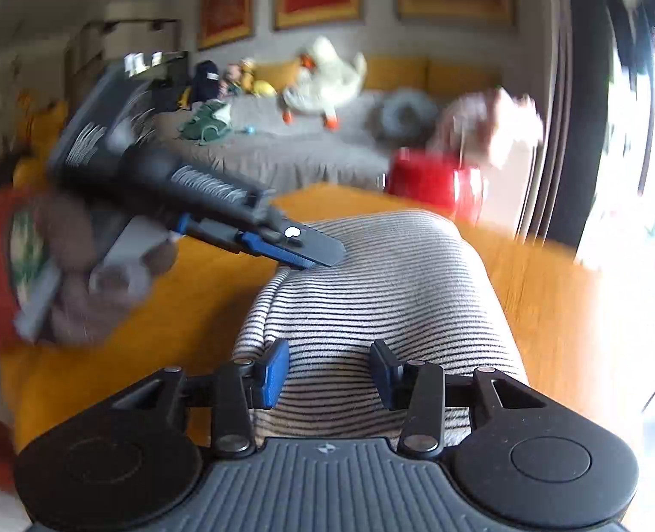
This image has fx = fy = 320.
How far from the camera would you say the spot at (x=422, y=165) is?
70.2 centimetres
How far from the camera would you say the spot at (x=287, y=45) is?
184.2 centimetres
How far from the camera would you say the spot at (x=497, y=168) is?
83.8 centimetres
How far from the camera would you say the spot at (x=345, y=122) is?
165.1 centimetres
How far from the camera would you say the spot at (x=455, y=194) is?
68.1 centimetres
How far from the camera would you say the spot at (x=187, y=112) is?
218.2 centimetres
